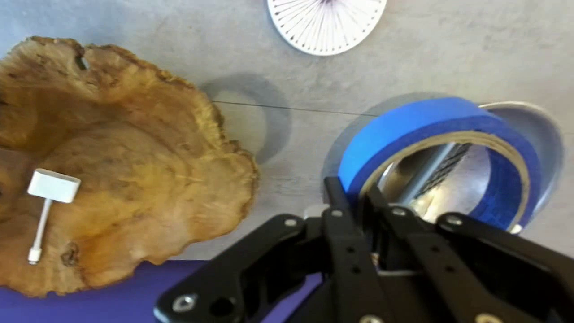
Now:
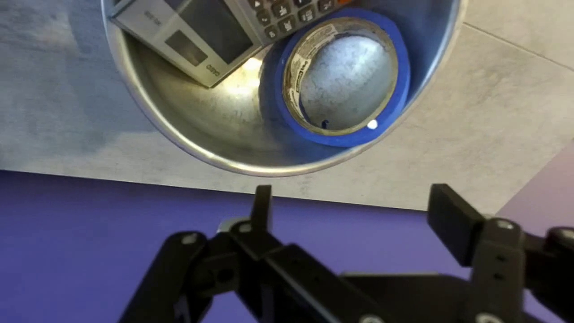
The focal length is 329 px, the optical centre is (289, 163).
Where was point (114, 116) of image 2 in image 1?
hidden
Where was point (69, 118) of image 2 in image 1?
hidden
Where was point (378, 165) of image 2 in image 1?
hidden
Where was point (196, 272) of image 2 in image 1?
on the gripper
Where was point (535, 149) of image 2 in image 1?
out of view
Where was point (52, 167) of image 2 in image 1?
hidden
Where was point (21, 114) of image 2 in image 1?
hidden
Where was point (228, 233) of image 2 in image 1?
on the gripper
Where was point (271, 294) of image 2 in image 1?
on the gripper
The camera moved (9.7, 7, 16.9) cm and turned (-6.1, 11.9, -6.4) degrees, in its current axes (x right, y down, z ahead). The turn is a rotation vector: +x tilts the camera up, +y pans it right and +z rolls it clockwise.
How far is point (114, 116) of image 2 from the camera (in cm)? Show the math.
Match in image 1: hidden, so can't triangulate
Depth by eye ≈ 26.9 cm
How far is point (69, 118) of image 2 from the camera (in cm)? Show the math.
Match in image 1: hidden, so can't triangulate
Depth by eye ≈ 26.2 cm
